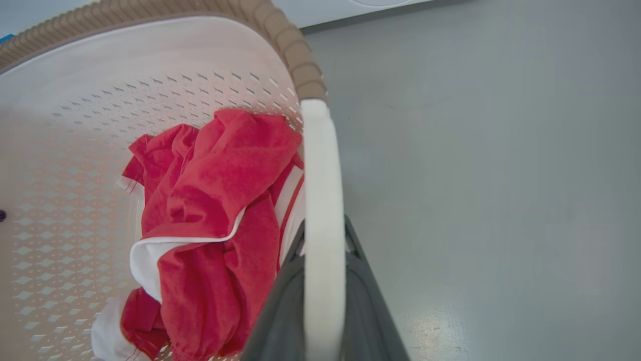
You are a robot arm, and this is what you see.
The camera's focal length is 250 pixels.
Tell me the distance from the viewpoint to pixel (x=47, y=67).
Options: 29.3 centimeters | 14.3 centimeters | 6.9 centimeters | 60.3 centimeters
14.3 centimeters
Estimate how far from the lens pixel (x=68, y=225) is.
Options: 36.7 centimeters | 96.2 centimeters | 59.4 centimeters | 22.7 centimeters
22.7 centimeters
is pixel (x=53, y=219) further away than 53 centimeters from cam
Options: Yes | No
No
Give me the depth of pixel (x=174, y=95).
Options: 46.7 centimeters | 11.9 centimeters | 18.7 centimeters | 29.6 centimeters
18.7 centimeters
